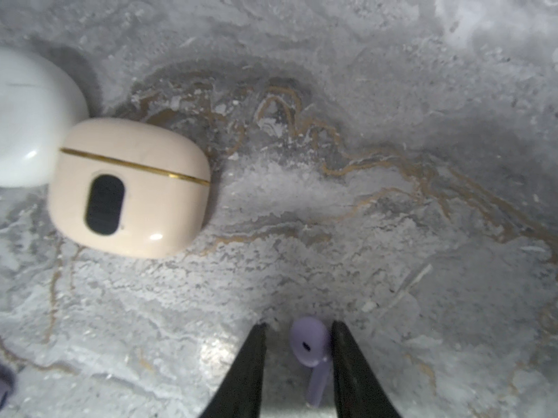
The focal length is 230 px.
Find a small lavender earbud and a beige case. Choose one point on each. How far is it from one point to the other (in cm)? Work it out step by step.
Small lavender earbud: pixel (309, 334), depth ≈ 9.5 cm
Beige case: pixel (158, 163), depth ≈ 7.8 cm
Offset across the image ≈ 8.0 cm
Depth offset = 9.5 - 7.8 = 1.7 cm
Total distance = √(offset across the image² + depth offset²) = √(8.0² + 1.7²) = 8.2 cm
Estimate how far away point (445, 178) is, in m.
0.099
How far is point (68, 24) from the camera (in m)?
0.104
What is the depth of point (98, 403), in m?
0.098
